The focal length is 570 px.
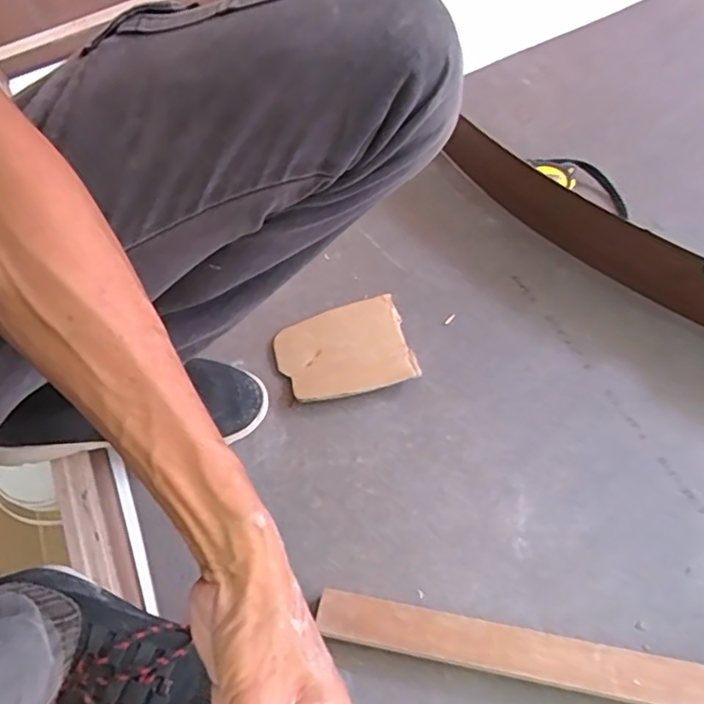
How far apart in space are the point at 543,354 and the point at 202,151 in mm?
419

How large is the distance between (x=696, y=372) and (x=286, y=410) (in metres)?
0.418

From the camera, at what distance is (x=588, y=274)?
0.667 meters

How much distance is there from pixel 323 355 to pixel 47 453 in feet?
0.907

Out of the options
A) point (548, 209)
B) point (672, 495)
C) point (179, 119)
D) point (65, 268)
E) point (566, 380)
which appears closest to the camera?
point (65, 268)

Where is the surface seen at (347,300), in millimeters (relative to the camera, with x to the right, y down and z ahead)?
(-5, -59, 647)

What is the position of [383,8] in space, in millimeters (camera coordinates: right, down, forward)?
(15, -169, 279)

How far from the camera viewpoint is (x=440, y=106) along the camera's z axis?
31.1 centimetres

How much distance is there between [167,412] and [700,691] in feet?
1.399

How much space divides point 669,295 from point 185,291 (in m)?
0.508

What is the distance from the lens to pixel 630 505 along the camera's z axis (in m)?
0.506

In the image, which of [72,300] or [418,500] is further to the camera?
[418,500]

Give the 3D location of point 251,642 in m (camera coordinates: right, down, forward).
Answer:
(-0.048, 0.137, 0.269)

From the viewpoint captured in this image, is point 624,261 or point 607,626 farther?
point 624,261

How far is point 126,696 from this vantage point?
37.6 centimetres

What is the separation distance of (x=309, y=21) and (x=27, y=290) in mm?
189

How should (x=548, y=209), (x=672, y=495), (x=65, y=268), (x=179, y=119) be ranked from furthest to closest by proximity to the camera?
(x=548, y=209)
(x=672, y=495)
(x=179, y=119)
(x=65, y=268)

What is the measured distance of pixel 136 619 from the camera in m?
0.406

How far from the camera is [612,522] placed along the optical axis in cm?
49.9

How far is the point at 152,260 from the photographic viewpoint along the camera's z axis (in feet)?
1.122

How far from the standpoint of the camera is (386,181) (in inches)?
13.76

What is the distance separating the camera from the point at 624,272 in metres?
0.634

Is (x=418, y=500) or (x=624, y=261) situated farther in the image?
(x=624, y=261)
